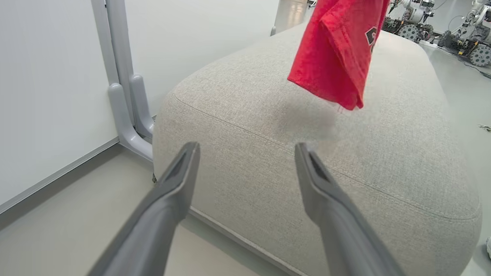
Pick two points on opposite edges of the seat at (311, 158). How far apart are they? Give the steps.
Physical span: about 54.6 cm
Endpoints: (152, 150), (472, 168)
Span in the image = sqrt((472 - 152)^2 + (168 - 150)^2) = 321 px
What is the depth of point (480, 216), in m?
0.311
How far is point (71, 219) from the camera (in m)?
0.540
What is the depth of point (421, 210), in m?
0.300
